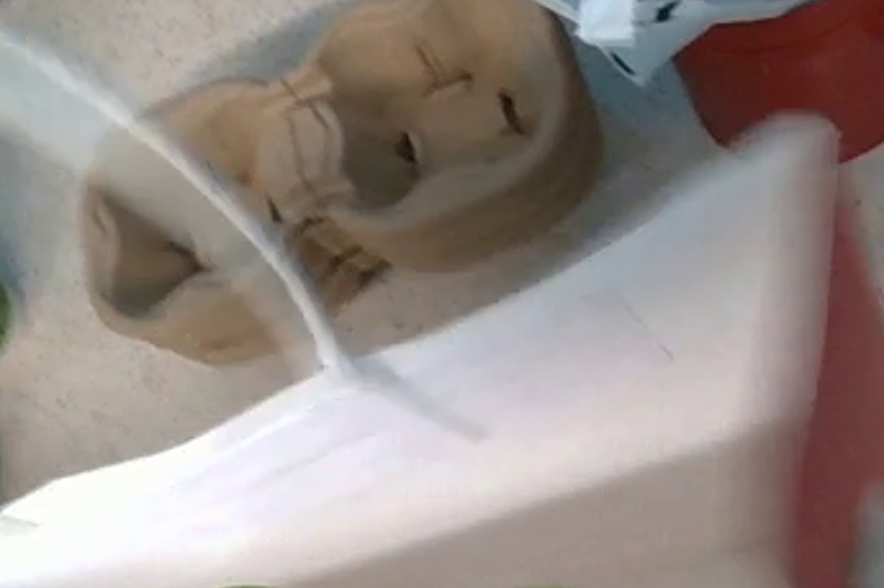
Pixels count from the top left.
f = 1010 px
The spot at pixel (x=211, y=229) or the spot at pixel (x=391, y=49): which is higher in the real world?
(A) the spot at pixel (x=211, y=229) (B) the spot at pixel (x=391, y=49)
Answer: (B) the spot at pixel (x=391, y=49)
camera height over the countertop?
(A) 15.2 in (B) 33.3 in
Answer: (A) 15.2 in
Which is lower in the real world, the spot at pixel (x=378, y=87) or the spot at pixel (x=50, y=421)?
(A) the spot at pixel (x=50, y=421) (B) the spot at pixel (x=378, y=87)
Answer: (A) the spot at pixel (x=50, y=421)
